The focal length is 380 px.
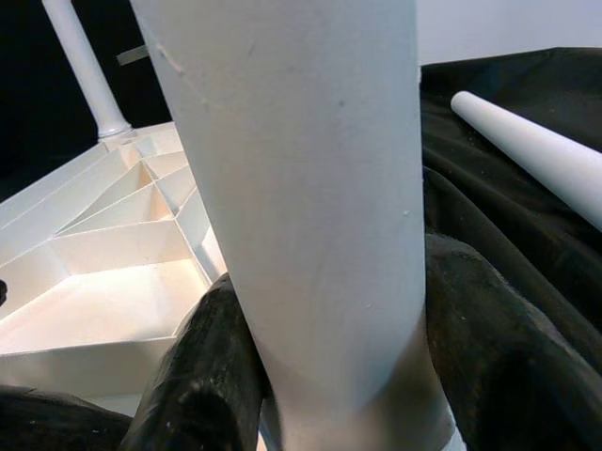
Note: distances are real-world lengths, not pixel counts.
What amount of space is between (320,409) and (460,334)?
0.092ft

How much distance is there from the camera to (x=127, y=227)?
0.890 feet

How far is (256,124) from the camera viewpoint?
5.1cm

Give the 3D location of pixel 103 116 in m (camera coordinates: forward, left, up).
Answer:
(0.538, 0.281, 0.147)

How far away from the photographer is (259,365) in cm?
7.1

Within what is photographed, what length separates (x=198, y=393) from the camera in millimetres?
56

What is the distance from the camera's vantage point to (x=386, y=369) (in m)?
0.066

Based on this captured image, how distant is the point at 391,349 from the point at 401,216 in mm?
24

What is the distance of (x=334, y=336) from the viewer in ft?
0.202

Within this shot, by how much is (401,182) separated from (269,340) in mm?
34

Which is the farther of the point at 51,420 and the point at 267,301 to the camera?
the point at 51,420

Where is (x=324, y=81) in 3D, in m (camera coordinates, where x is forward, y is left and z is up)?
(0.049, -0.003, 0.018)

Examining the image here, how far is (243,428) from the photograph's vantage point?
0.201ft

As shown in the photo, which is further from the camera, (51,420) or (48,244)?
(48,244)

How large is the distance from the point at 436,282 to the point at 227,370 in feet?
0.127

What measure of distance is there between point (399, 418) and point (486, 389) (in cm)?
2.0

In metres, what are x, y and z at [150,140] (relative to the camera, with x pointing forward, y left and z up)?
(0.512, 0.204, 0.108)

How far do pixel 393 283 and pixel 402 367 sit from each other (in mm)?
18

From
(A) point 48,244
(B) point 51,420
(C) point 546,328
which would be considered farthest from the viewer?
(A) point 48,244

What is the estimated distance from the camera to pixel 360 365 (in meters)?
0.065

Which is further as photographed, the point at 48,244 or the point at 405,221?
the point at 48,244

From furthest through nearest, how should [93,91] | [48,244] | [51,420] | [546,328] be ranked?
[93,91]
[48,244]
[51,420]
[546,328]

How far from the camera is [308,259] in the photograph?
0.056 meters
